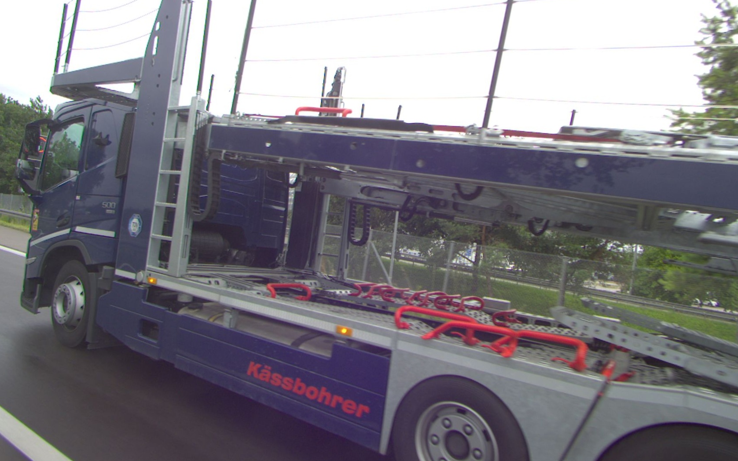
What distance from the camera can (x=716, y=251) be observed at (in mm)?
3709

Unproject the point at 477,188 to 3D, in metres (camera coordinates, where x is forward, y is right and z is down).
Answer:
(2.48, 0.62, -0.23)

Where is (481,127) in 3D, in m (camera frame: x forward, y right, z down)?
(2.45, 0.63, -0.56)

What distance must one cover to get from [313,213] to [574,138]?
13.2ft

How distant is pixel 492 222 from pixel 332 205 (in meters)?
2.12

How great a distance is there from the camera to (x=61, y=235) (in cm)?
485

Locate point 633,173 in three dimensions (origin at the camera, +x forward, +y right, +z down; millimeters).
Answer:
(2002, 1218, -255)

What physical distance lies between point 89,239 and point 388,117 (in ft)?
11.4

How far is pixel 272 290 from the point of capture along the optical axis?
13.4 feet

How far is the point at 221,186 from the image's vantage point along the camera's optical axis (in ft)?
14.5

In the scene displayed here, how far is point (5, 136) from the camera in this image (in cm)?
4501

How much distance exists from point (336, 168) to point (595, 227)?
2.80 m

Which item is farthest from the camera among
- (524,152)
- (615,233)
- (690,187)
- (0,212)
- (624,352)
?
(0,212)

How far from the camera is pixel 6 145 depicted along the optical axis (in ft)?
120

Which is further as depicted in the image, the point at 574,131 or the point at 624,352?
the point at 624,352

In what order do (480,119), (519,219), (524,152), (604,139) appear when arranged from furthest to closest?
(519,219)
(480,119)
(524,152)
(604,139)

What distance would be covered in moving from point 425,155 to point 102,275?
145 inches

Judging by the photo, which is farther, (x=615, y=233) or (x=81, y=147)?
(x=81, y=147)

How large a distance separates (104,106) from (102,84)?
1.33ft

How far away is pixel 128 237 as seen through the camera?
4161mm

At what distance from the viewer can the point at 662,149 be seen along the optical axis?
193 centimetres

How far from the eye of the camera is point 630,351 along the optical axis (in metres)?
3.41

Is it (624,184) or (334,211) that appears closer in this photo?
(624,184)
